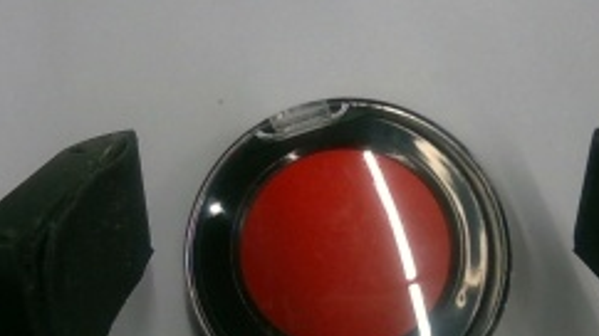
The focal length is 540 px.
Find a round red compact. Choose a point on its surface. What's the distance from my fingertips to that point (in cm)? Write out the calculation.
Where the fingertips would meet: at (365, 201), depth ≈ 11.2 cm
Round red compact: at (347, 245), depth ≈ 10.3 cm
Forward = object depth − fingertip depth = 10.3 − 11.2 = -0.9 cm
Right of the fingertips ≈ -0.4 cm
Down from the fingertips ≈ 0.8 cm
Distance = √(forward² + right² + down²) = √((-0.9)² + (-0.4)² + 0.8²) = 1.3 cm
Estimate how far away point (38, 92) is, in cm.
12.8
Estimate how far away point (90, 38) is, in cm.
13.4
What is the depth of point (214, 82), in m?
0.127
